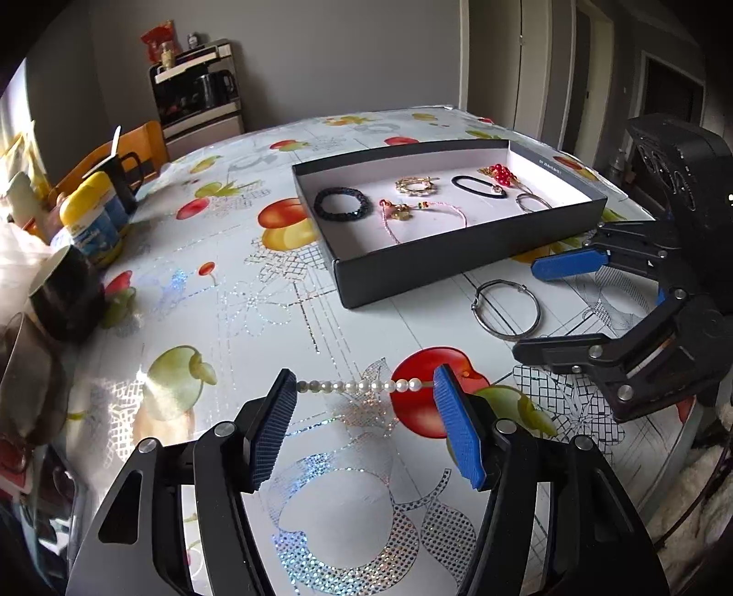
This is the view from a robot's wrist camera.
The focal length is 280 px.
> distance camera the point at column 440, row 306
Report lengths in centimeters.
~17.4 cm
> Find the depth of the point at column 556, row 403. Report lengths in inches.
~4.9 in
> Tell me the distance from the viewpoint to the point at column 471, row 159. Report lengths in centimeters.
~30.9 cm
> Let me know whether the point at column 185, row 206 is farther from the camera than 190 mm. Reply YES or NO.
YES
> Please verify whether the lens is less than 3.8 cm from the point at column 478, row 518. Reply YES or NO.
NO
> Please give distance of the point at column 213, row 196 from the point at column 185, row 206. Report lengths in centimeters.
~4.6 cm
